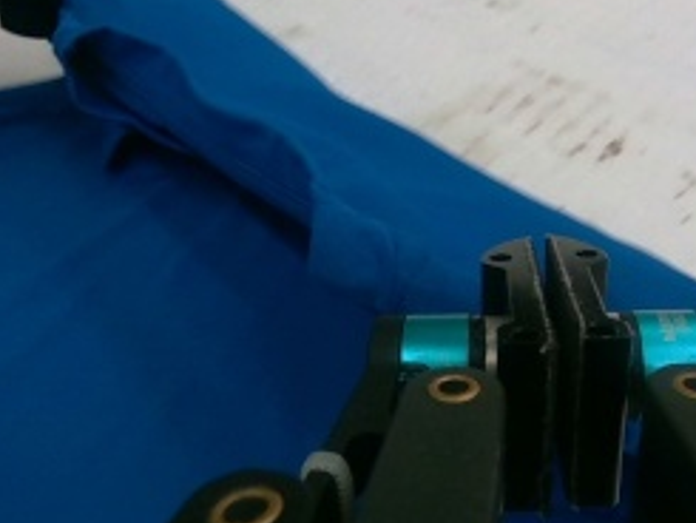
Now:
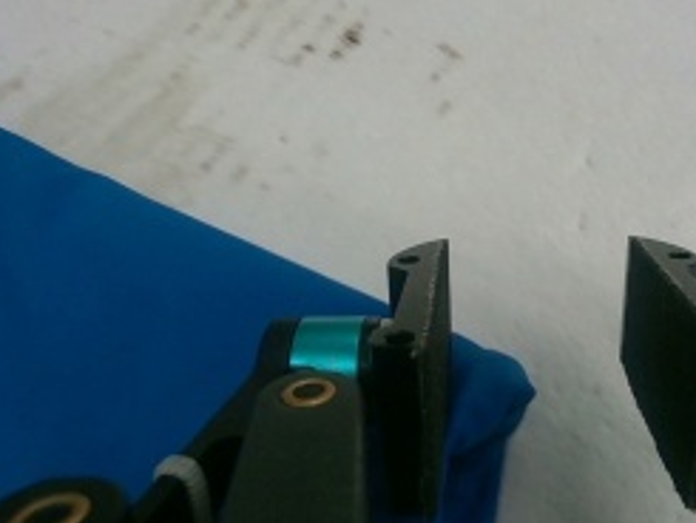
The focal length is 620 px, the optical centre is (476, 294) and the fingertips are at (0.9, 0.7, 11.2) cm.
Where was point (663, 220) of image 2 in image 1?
out of view
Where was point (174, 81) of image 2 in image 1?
[475, 143]
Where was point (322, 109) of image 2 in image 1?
[592, 194]
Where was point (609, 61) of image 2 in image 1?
out of view
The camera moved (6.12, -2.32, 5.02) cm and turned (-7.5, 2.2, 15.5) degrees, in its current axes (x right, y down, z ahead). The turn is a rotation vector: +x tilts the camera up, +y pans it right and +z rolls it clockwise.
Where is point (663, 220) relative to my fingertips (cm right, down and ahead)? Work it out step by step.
In image 1: out of view, so can't triangulate
Depth: about 14.1 cm
Right of the camera = (x - centre x) * depth / focal length = (663 - 476) * 14.1 / 620 = 4.3 cm
Down from the camera = (y - centre y) * depth / focal length = (220 - 294) * 14.1 / 620 = -1.7 cm
From the fingertips = (right, down, depth) - fingertips = (4.3, -1.7, 14.1) - (0.9, 0.7, 11.2) = (3.4, -2.4, 2.9) cm
Would the fingertips close on that exact spot? no
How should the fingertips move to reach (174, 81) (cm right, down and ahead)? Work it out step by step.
In image 1: (475, 143)
Lens distortion: small
Corrected for the turn = (475, 143) rotated by (7.5, -2.2, -15.5) degrees = (398, 64)
Disparity in x = 398 - 174 = 224 px
Pixels from centre = 398 - 476 = -78 px
Depth = (focal length * move right - pixels from centre * move ahead) / disparity = (620 * 6.12 - (-78) * 5.02) / 224 = (3794.4 - (-391.56)) / 224 = 4185.96 / 224 = 18.7 cm
Right of the camera = (x - centre x) * depth / focal length = (174 - 476) * 18.7 / 620 = -9.1 cm
Down from the camera = (y - centre y) * depth / focal length = (81 - 294) * 18.7 / 620 = -6.4 cm
From the fingertips = (right, down, depth) - fingertips = (-9.1, -6.4, 18.7) - (0.9, 0.7, 11.2) = (-10.0, -7.1, 7.5) cm
Would the fingertips close on that exact spot? no
